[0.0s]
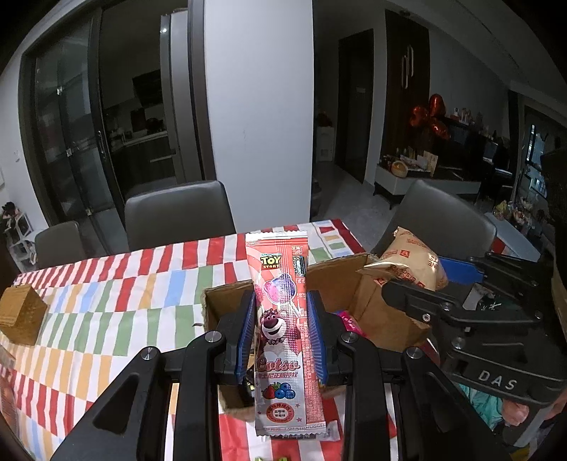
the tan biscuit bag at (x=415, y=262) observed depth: 11.1 cm
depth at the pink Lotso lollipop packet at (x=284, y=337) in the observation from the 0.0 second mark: 10.4 cm
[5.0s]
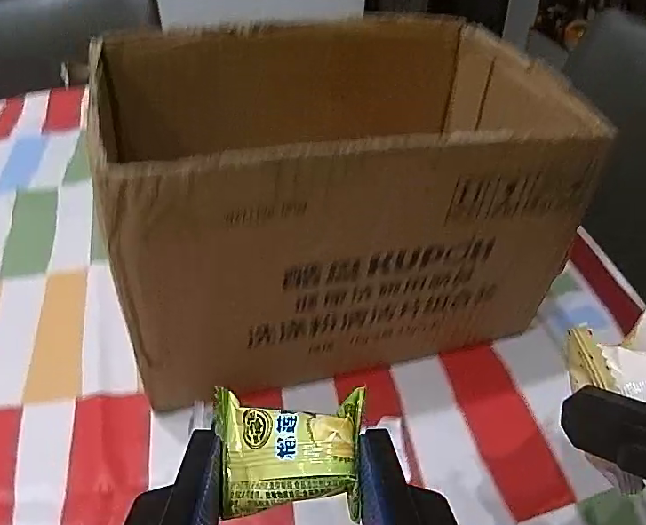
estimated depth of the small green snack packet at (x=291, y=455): 10.9 cm
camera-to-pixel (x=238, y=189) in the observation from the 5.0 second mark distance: 18.6 cm
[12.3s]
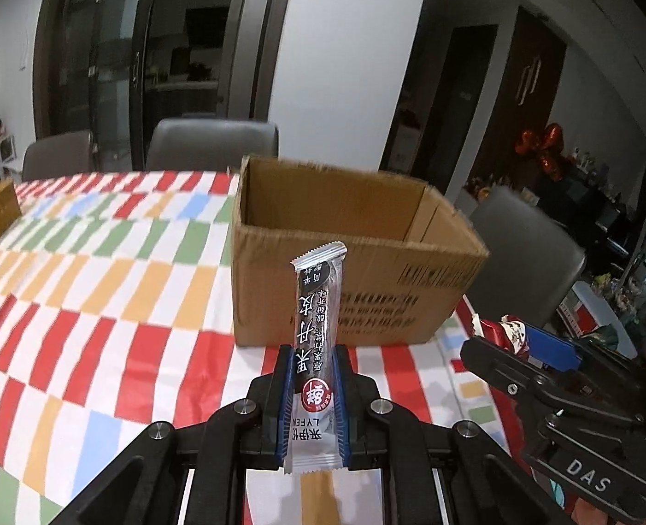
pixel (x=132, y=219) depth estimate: 41.7 cm
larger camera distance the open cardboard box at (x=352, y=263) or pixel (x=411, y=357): pixel (x=411, y=357)
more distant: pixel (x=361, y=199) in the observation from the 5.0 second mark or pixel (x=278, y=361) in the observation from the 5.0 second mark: pixel (x=278, y=361) in the observation from the 5.0 second mark
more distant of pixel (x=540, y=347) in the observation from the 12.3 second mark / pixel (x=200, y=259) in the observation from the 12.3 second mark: pixel (x=200, y=259) in the observation from the 12.3 second mark
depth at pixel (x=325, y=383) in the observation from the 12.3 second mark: 10.1 cm
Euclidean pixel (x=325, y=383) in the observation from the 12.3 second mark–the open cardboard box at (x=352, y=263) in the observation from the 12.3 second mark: 12.5 cm
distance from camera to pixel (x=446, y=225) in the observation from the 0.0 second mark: 54.1 cm
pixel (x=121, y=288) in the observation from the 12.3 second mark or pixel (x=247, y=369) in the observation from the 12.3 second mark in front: pixel (x=247, y=369) in the observation from the 12.3 second mark
